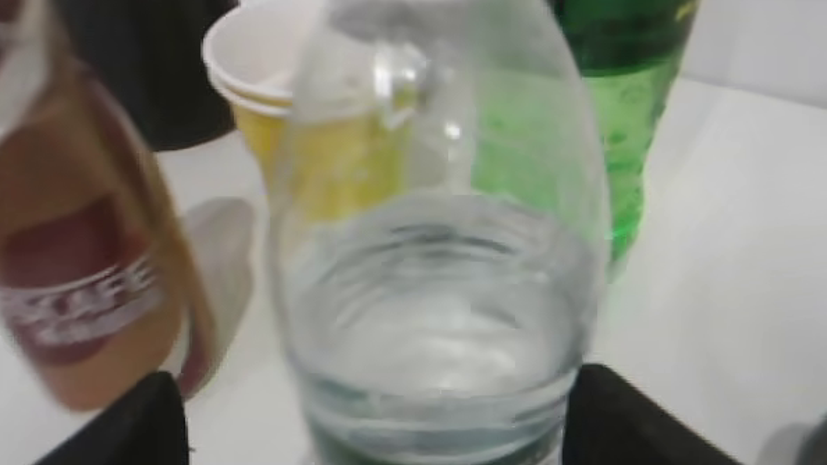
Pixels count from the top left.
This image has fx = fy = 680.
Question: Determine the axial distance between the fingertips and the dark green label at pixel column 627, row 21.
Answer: 0.074 metres

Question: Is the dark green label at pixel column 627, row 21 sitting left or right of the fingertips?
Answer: right

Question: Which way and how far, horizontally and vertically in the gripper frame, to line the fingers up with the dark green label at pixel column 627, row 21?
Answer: 0.061 metres to the right, 0.062 metres up

